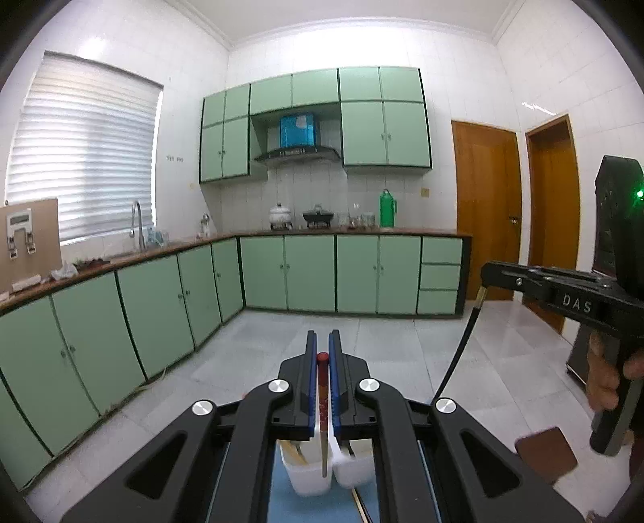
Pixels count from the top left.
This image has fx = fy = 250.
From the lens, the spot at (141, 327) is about 3.7 feet away.
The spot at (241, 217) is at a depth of 8.9 feet.
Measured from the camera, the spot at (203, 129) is 6.9 feet away.
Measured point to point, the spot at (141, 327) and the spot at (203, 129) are 7.0 feet apart.
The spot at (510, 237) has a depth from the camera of 7.0 feet.
